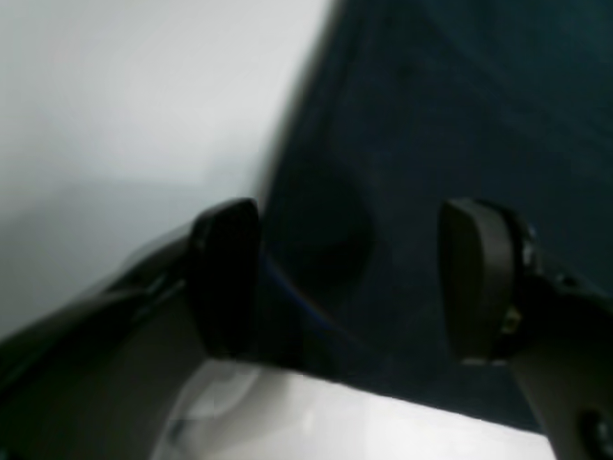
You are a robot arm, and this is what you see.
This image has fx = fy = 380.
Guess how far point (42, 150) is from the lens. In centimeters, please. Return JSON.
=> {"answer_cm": 11.0}
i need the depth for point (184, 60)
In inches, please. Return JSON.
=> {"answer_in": 4.8}
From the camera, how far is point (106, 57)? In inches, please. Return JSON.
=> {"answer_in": 4.6}
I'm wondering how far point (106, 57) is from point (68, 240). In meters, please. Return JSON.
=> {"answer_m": 0.054}
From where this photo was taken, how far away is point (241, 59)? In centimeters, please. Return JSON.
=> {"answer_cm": 12.7}
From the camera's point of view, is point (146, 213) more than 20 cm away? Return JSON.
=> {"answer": false}
